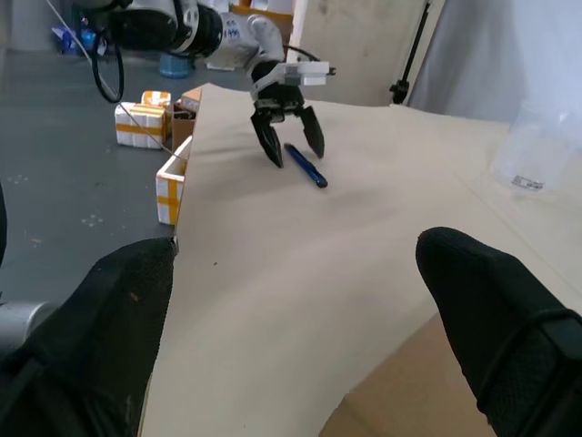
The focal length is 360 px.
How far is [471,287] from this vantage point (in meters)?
0.075

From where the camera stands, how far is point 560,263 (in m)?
0.400

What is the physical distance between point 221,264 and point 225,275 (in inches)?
0.59

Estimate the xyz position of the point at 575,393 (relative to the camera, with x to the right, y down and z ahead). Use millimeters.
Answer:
(45, 27, 55)

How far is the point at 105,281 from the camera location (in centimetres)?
6.7

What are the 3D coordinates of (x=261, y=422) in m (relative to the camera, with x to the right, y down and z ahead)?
(-0.014, 0.122, 0.213)

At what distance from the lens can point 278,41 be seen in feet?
1.488

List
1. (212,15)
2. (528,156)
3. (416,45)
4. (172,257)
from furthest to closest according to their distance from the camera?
(416,45), (528,156), (212,15), (172,257)

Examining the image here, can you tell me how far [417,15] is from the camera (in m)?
1.052

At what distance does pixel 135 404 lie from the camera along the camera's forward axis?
6.9 centimetres

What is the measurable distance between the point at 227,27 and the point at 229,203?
0.200 m

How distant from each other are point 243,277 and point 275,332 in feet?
0.204

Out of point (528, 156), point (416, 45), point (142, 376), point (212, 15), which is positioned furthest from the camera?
point (416, 45)

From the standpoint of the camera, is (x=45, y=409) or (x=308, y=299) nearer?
(x=45, y=409)

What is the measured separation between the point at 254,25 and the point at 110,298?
1.465 ft

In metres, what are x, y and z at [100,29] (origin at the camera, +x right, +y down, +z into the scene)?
(-0.164, -0.169, 0.319)

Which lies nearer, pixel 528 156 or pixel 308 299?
pixel 308 299

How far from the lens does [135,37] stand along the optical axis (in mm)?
328

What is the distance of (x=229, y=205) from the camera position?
1.311 feet

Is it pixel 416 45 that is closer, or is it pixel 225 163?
pixel 225 163

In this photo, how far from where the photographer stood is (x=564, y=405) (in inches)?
2.24

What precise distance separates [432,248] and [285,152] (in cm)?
43.9

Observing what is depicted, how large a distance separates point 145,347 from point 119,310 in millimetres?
15
